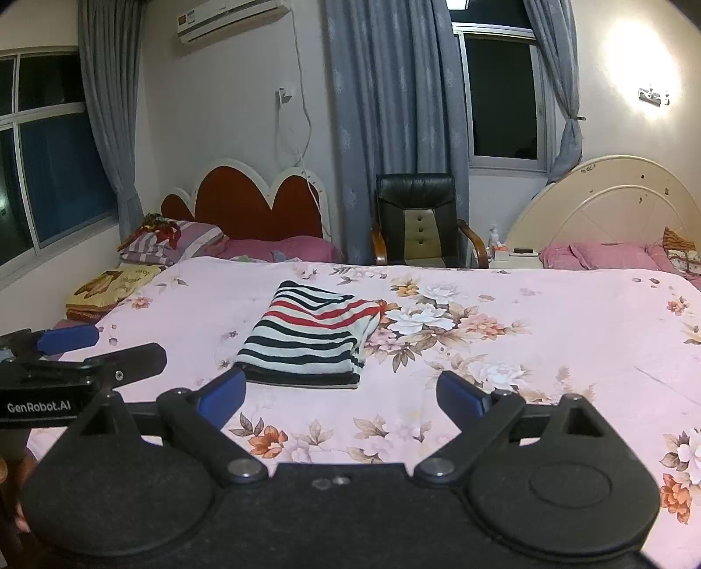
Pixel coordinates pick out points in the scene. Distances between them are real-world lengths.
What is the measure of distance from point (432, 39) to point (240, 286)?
170.5cm

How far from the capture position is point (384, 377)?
51.7cm

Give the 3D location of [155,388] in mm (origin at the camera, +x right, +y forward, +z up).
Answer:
(-357, 522, -167)

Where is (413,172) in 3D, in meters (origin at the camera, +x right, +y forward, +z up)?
(0.398, 1.785, 0.748)

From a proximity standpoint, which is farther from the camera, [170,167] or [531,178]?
[170,167]

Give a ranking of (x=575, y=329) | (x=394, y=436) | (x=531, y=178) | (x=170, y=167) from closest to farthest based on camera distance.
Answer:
(x=394, y=436)
(x=575, y=329)
(x=531, y=178)
(x=170, y=167)

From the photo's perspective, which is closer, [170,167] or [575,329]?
[575,329]

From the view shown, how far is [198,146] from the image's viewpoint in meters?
2.05

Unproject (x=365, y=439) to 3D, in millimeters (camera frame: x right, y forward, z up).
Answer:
(26, 410, -188)

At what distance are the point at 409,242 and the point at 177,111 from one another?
2.01 meters

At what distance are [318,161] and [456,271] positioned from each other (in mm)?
1458

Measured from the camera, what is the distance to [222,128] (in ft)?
6.46

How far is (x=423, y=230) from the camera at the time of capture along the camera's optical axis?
1.73 meters

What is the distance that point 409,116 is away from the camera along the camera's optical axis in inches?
64.70

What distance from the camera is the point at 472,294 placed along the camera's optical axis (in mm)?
727

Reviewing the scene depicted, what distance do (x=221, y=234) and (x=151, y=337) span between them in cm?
147.1

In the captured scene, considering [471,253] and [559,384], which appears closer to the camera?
[559,384]

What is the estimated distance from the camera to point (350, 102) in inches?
65.02

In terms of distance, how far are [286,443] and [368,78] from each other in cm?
187.1

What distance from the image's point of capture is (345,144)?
1769mm

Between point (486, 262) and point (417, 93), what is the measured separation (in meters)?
1.01

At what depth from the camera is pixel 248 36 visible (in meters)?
1.61

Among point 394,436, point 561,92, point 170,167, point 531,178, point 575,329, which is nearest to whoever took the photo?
point 394,436
